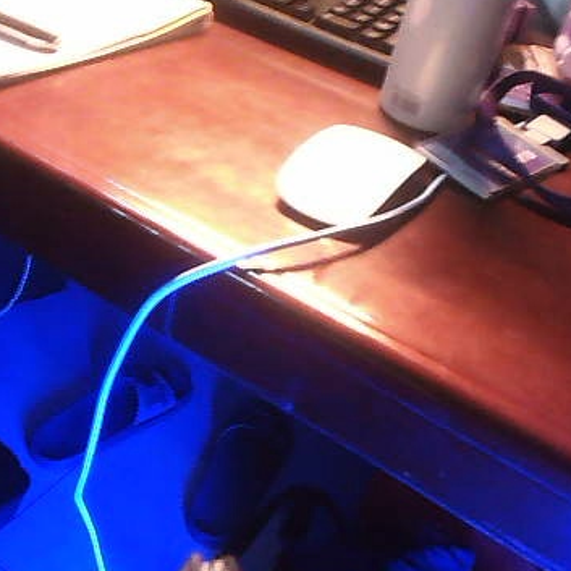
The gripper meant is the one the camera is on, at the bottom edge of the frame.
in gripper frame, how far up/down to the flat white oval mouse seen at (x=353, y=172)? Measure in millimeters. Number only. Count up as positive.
-67
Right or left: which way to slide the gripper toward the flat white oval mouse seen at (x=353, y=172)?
right
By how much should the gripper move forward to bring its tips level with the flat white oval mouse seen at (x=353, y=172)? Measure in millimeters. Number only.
318
